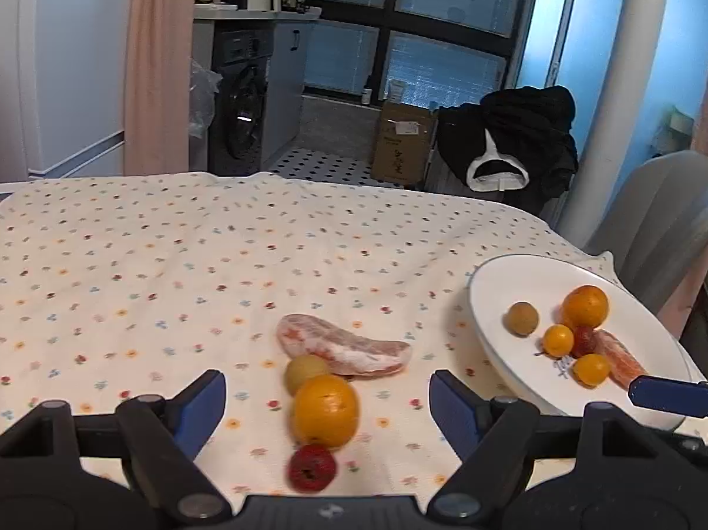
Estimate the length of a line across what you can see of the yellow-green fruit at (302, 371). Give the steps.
Physical size ~ 2.6 cm
Edge pixels: (284, 383), (323, 358)
Apparent size = sqrt((323 - 284)**2 + (383 - 358)**2) = 46 px
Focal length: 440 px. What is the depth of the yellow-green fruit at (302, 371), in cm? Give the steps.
Distance = focal length * physical size / apparent size = 440 * 2.6 / 46 = 24.9 cm
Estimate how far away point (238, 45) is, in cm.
154.2
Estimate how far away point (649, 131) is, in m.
1.010
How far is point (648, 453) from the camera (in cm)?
6.3
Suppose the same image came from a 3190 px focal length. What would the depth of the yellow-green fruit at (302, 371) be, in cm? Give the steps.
Distance = focal length * physical size / apparent size = 3190 * 2.6 / 46 = 180.3 cm
